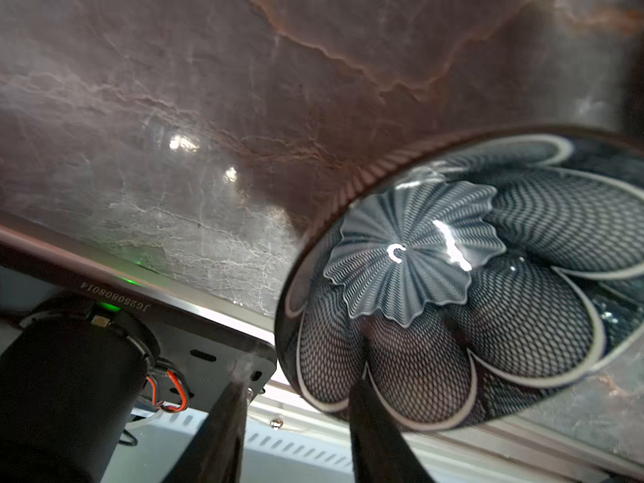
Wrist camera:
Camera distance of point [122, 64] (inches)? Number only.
3.5
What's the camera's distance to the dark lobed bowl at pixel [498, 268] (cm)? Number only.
12.1
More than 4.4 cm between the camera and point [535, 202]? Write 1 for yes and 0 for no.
1
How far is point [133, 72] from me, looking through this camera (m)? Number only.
0.090
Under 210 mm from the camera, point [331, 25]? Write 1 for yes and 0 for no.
1
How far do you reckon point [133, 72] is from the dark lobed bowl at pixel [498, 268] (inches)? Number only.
6.2
